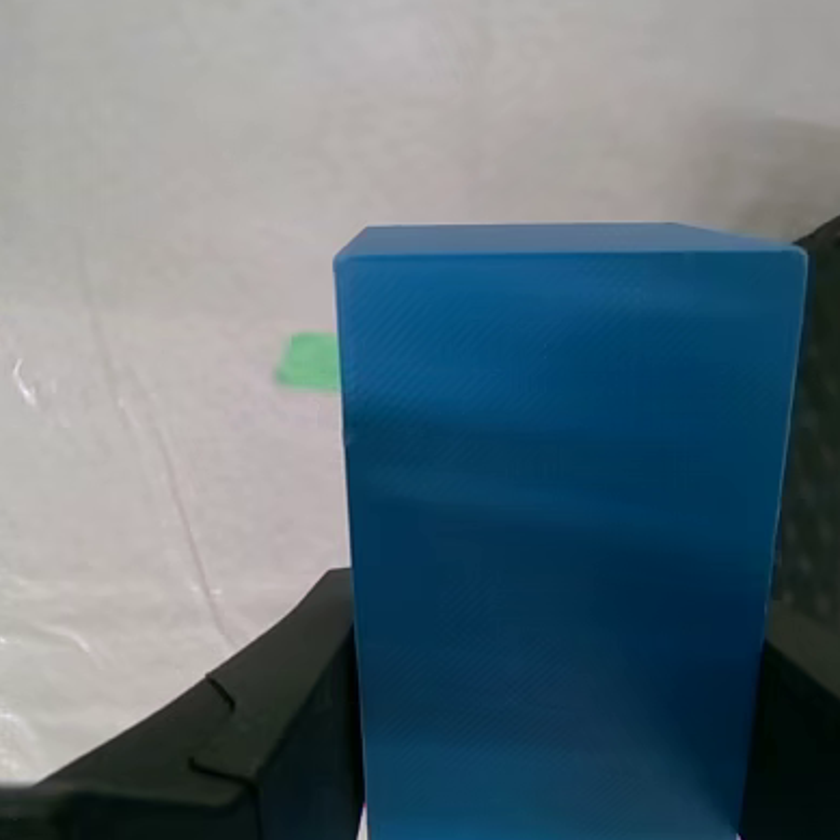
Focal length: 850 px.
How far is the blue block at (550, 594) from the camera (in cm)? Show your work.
Physical span ≈ 3.9 cm
Opposite edges: (356, 602), (766, 587)
Span in pixels = √((766 − 356)² + (602 − 587)²) = 410 px
Depth = focal length × physical span ÷ span in pixels = 850 × 3.9 ÷ 410 = 8.1 cm
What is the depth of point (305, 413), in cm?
27.9
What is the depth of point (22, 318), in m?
0.260
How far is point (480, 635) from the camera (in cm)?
8.1
